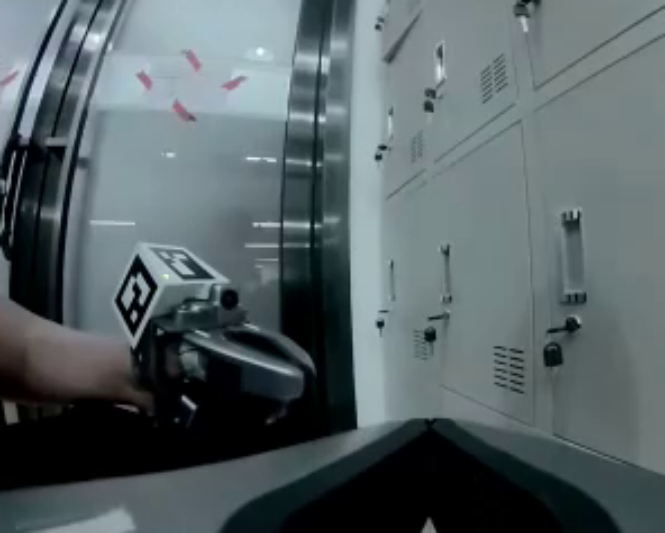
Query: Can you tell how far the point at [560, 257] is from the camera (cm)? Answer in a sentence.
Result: The camera is separated from the point at [560, 257] by 33.1 cm.
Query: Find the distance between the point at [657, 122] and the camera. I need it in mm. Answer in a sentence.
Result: The z-distance from the camera to the point at [657, 122] is 202 mm.
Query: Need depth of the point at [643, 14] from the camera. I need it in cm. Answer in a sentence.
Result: The range from the camera to the point at [643, 14] is 19.7 cm.
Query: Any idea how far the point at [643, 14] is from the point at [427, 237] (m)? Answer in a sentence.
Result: The straight-line distance between the point at [643, 14] and the point at [427, 237] is 0.525 m.
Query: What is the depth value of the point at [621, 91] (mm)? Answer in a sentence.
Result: The z-distance from the camera to the point at [621, 91] is 238 mm.
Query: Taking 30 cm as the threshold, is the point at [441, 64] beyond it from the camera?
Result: yes
